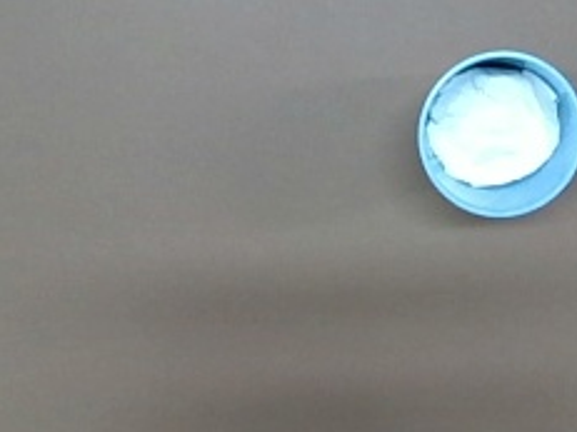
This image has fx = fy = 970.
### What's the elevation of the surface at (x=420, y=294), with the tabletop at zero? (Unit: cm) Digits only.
0.0

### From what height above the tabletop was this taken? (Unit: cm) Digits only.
56.4

